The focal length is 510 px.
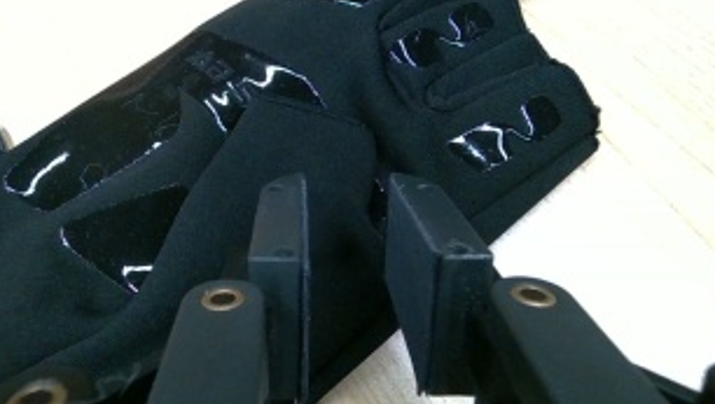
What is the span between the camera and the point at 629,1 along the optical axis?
0.555 feet

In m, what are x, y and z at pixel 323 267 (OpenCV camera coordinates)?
(-0.007, 0.013, 0.100)

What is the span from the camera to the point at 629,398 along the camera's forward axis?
55mm

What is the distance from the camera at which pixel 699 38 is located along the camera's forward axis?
165 mm

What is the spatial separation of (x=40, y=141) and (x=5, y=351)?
4.8 cm

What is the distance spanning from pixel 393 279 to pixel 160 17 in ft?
0.37

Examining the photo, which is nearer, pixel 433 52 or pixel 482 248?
pixel 482 248

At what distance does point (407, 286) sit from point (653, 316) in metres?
0.08

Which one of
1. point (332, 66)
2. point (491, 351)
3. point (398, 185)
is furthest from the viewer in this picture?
point (332, 66)

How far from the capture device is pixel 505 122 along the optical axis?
5.13 inches

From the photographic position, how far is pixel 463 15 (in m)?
0.15

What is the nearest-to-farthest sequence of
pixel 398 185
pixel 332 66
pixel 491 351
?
1. pixel 491 351
2. pixel 398 185
3. pixel 332 66

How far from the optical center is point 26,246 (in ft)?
0.31

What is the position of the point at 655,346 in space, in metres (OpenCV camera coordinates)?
(0.068, 0.033, 0.125)

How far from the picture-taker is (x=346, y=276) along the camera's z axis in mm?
101

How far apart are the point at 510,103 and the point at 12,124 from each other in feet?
0.44

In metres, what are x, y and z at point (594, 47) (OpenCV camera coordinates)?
(0.071, -0.047, 0.160)

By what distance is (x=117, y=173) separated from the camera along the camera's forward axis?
0.353 feet

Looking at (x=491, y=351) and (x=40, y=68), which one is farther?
(x=40, y=68)

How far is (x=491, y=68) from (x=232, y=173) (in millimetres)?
78

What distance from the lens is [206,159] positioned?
0.366ft

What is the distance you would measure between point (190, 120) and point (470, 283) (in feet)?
0.26

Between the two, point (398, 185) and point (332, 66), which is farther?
point (332, 66)
